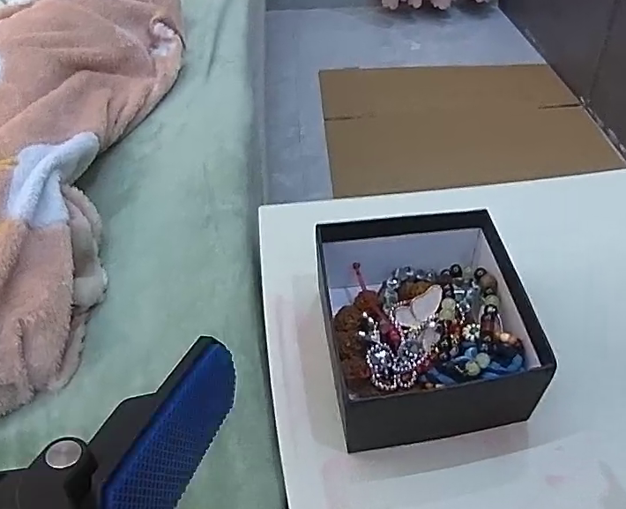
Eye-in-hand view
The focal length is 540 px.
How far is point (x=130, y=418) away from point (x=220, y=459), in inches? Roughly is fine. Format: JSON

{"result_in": 8}

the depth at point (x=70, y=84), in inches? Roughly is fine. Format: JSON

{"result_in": 18}

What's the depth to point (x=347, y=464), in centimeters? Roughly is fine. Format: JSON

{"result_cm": 27}

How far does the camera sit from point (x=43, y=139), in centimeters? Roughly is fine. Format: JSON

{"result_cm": 39}

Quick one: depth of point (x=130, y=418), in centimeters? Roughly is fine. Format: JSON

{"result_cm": 9}

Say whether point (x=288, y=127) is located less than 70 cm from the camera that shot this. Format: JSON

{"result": false}

